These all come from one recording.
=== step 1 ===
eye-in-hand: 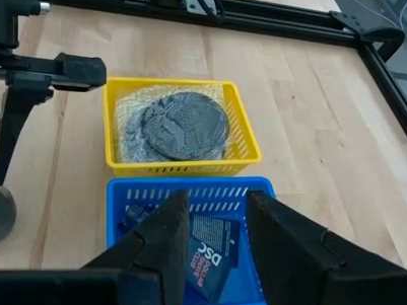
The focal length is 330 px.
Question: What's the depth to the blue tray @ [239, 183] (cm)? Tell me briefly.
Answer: Depth: 31.1 cm.

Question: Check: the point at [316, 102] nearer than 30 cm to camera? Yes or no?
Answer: no

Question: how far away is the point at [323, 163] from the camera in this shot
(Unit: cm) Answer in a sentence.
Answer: The depth is 43.2 cm.

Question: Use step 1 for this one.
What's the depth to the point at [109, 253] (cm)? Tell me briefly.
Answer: Looks like 6.4 cm.

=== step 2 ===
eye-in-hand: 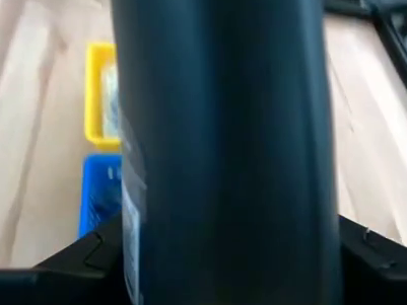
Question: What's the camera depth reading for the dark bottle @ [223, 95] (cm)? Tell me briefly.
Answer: 5.4 cm or so.

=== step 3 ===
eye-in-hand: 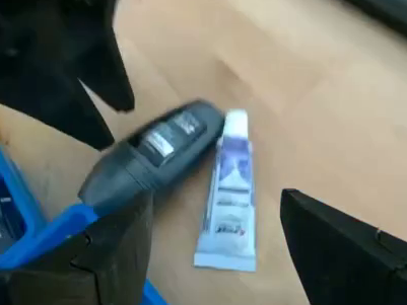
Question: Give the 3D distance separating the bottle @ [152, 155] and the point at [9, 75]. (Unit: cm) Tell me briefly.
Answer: About 8.6 cm apart.

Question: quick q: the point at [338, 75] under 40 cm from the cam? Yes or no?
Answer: yes

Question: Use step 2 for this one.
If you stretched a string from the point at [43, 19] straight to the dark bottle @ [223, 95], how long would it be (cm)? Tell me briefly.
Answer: Approximately 40.8 cm.

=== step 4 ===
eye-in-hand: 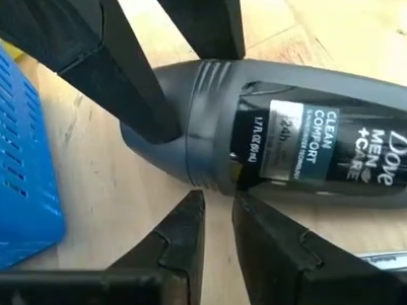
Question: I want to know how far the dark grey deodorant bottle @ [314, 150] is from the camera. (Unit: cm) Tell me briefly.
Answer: 9.7 cm from the camera.

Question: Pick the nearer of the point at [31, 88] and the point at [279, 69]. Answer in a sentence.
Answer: Pretty sure it's the point at [279, 69].

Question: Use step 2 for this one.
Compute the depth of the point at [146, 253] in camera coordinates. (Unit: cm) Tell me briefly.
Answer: Somewhere near 6.1 cm.

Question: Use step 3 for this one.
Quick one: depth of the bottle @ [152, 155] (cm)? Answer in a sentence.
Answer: It's 19.6 cm away.

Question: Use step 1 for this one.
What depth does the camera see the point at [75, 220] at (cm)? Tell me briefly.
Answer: Depth: 30.3 cm.

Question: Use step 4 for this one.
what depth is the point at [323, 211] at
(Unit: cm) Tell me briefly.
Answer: Roughly 11.9 cm from the viewpoint.

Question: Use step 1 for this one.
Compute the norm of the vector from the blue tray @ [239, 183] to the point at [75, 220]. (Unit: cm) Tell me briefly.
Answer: About 15.8 cm apart.

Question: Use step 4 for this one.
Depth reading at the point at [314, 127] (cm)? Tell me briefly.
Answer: About 9.6 cm from the camera.

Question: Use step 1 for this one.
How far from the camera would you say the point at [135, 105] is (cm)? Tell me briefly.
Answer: Maybe 33.8 cm.

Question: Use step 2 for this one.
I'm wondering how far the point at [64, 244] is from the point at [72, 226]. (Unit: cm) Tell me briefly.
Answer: Looks like 1.6 cm.

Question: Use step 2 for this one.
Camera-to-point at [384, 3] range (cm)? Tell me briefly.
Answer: Close to 55.9 cm.

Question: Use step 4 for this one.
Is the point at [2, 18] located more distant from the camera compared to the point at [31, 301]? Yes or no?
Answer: yes

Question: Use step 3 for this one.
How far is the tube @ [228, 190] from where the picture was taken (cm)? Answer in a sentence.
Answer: It's 20.5 cm away.

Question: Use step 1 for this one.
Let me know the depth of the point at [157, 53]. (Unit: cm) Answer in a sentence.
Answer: I'd estimate 47.1 cm.

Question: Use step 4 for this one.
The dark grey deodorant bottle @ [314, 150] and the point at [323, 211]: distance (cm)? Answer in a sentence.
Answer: My estimate is 3.2 cm.

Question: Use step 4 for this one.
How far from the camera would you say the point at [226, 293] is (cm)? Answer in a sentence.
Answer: Its depth is about 11.6 cm.

